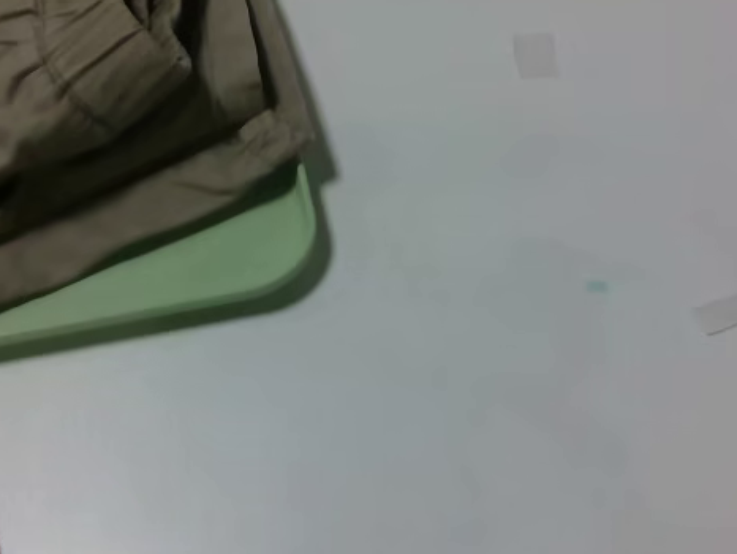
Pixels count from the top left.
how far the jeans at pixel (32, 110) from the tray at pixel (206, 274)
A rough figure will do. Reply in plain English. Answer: They're about 98 millimeters apart.
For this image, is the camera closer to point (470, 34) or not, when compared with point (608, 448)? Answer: Nope
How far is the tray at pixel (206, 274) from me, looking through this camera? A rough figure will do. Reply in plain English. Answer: 410 millimeters or so.
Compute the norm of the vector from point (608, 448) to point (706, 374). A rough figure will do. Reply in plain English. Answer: That's roughly 54 millimeters.
